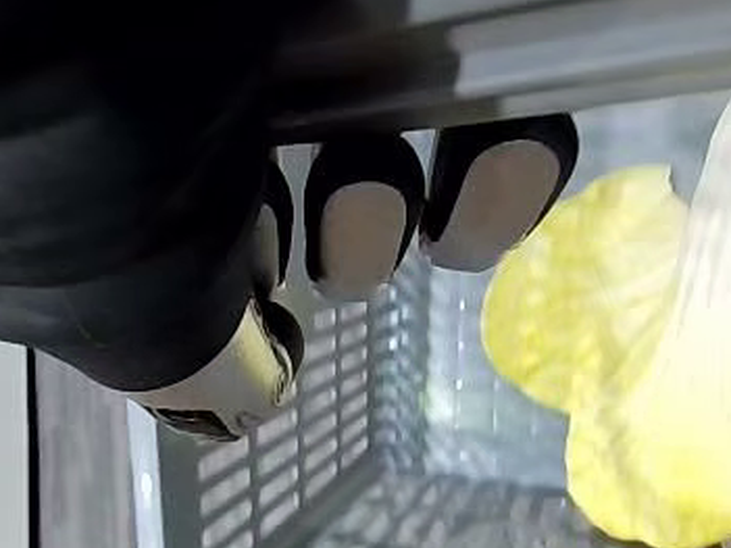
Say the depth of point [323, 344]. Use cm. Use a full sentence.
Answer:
From the viewpoint of this photo, point [323, 344] is 31.1 cm away.
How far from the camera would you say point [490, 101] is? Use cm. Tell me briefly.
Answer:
The camera sees point [490, 101] at a depth of 7.9 cm.
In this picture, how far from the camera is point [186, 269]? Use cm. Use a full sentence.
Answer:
From the look of it, point [186, 269] is 6.8 cm from the camera.
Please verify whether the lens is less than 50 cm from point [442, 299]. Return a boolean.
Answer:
True
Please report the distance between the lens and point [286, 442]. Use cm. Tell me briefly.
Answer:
The distance from the camera to point [286, 442] is 28.9 cm.
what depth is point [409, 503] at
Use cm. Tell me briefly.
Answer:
Along the camera's viewing axis, point [409, 503] is 33.1 cm out.
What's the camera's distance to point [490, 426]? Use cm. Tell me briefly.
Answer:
The camera sees point [490, 426] at a depth of 36.2 cm.
